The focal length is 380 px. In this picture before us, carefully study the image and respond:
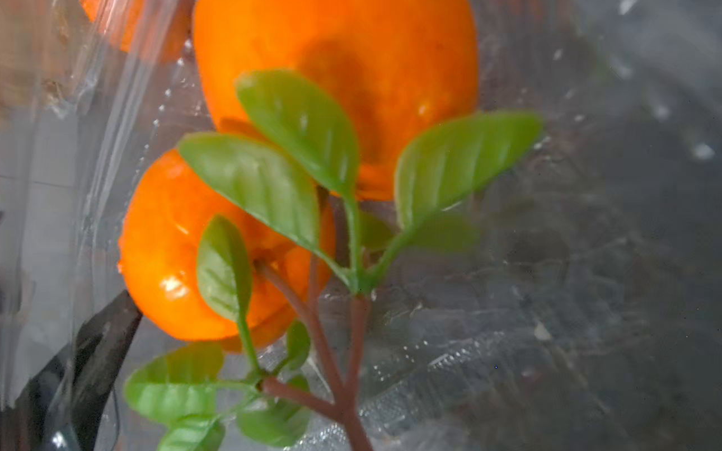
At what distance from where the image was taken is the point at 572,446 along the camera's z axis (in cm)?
8.7

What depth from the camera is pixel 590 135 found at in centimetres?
9.4

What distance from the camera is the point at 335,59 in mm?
88

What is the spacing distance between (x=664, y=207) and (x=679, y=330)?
0.083 ft

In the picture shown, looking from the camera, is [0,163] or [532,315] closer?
[532,315]

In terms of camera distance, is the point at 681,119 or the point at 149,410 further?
the point at 149,410

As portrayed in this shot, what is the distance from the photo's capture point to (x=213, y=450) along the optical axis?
0.337 ft

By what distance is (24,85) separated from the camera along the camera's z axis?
335mm

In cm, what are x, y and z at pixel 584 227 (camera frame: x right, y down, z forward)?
(5.5, 0.1, 9.2)

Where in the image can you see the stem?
(345, 405)

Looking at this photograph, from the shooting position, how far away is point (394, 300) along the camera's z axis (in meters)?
0.126

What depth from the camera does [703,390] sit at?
7.4cm

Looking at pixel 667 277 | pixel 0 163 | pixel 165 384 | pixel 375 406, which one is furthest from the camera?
pixel 0 163

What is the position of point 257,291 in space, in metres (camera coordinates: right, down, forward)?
(-0.030, 0.018, 0.110)

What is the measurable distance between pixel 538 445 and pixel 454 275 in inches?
1.88

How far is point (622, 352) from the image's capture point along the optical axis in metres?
0.083

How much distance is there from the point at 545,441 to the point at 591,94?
83 mm
